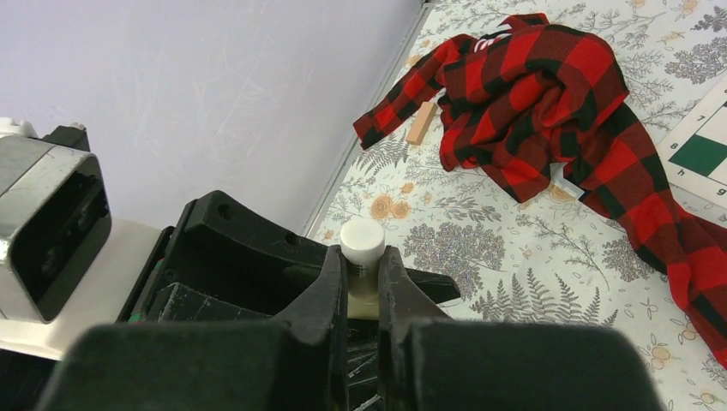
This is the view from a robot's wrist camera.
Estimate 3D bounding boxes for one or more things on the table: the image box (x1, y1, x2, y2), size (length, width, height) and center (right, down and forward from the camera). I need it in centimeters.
- wooden block: [406, 102, 436, 146], [7.7, 2.5, 1.5], [10.1, -13.7, 62.9] cm

